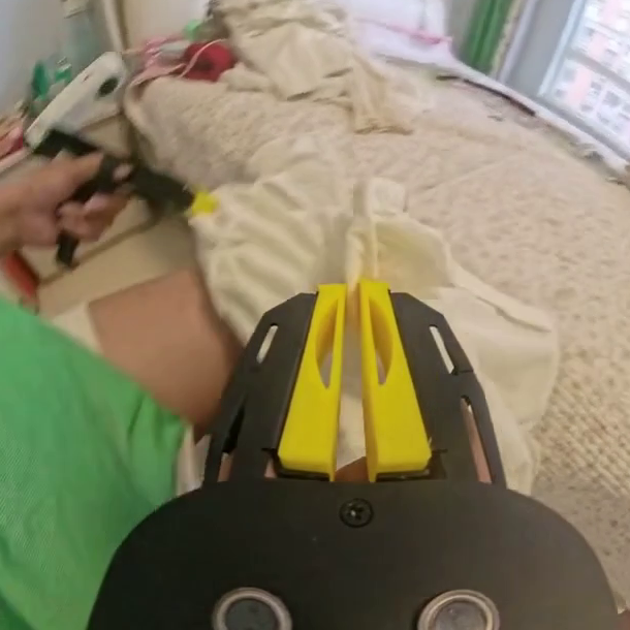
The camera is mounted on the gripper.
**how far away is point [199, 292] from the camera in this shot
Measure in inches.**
12.1

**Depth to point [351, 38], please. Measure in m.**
0.576

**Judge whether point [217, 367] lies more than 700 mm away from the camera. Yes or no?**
no

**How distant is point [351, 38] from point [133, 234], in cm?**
116.8

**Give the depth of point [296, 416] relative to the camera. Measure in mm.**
71

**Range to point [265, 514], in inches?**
1.9

